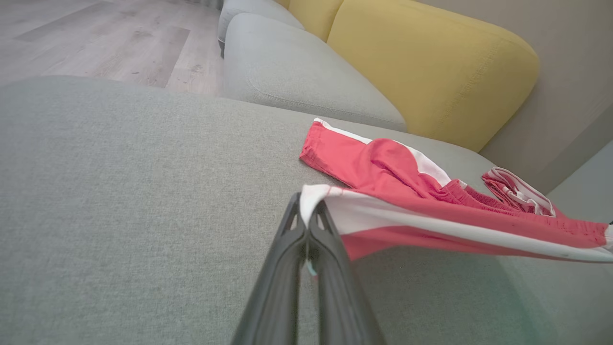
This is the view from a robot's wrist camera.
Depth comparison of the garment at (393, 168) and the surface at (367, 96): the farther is the surface at (367, 96).
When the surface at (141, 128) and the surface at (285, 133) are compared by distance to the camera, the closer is the surface at (141, 128).
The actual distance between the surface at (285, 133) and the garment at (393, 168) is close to 6.8 in.
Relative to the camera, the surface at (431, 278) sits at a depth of 10.0 in.
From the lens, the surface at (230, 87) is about 29.6 in away.
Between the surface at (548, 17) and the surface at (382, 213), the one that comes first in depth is the surface at (382, 213).
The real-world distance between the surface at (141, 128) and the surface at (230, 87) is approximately 21.0 in.
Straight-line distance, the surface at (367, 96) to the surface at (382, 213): 28.9 in.
